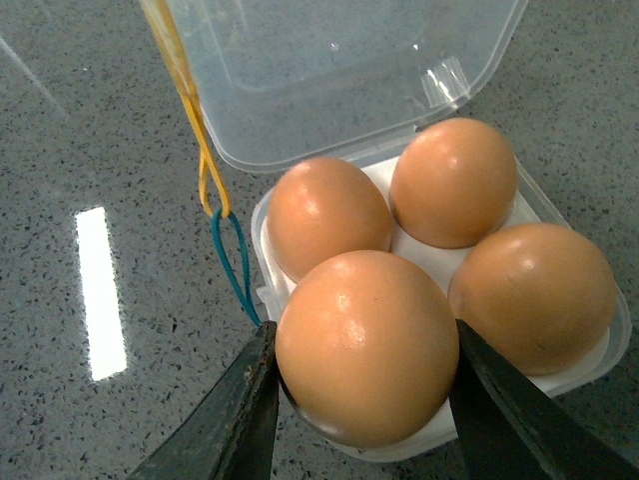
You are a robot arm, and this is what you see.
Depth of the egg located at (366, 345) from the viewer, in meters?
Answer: Approximately 0.075 m.
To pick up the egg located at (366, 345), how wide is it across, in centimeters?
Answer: Close to 3.9 cm.
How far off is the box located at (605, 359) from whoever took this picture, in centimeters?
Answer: Approximately 10.9 cm.
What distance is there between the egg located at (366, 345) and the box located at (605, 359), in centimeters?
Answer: Estimated: 7.9 cm.
